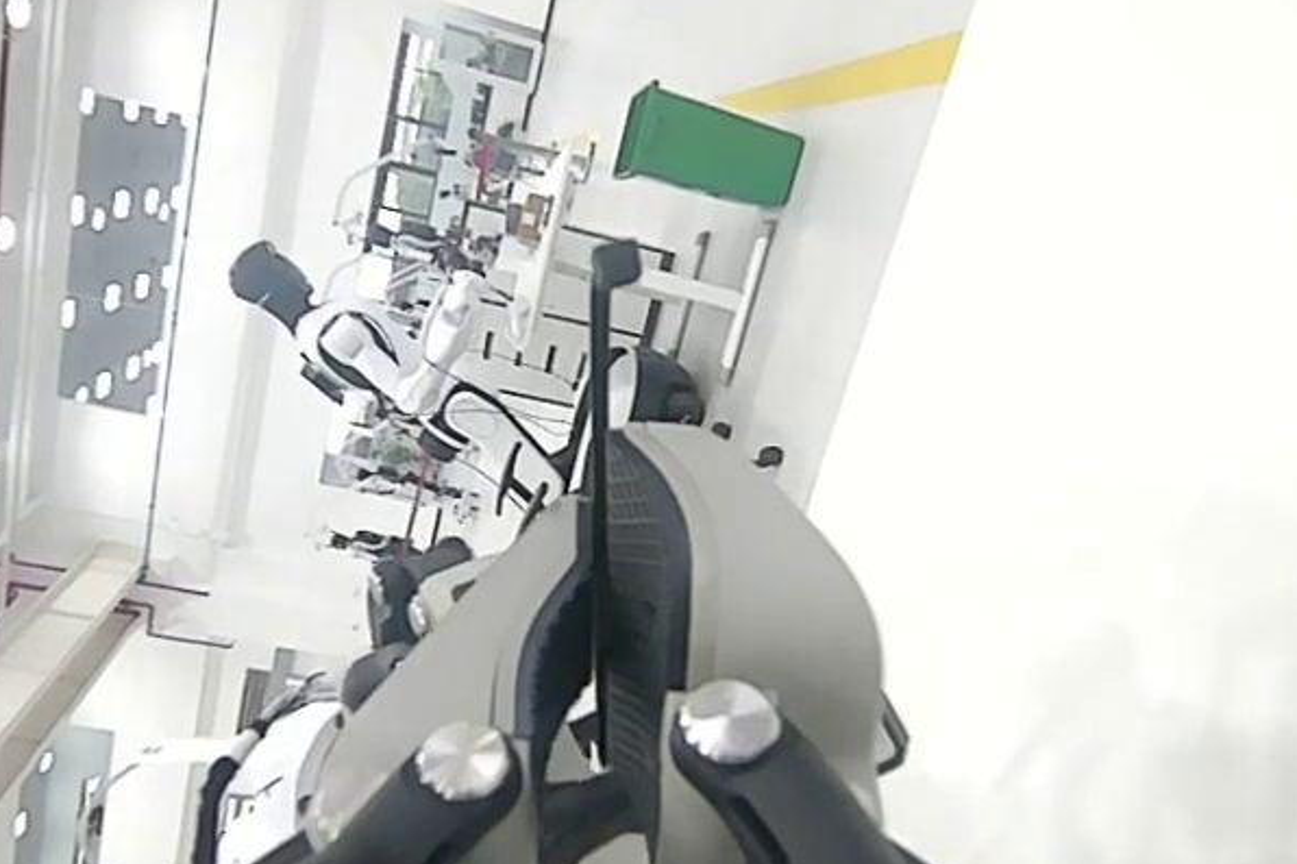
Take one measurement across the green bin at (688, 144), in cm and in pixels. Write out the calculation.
Actual size ≈ 47.4 cm
Edges: (625, 126), (795, 174)
Size in the image = √((795 − 625)² + (174 − 126)²) = 177 px
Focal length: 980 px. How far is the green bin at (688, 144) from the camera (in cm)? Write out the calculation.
Depth = focal length × actual size / size in the image = 980 × 47.4 / 177 = 262.4 cm
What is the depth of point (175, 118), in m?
6.36
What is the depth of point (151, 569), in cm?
668.5
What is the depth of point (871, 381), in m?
0.48
